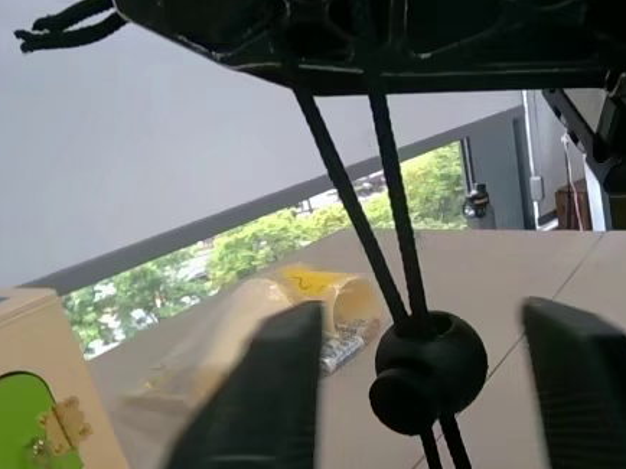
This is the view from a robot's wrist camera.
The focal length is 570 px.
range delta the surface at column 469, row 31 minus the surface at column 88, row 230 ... -72 centimetres.
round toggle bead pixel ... column 430, row 370
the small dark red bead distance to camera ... No small dark red bead visible.
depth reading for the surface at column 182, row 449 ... 7 centimetres.
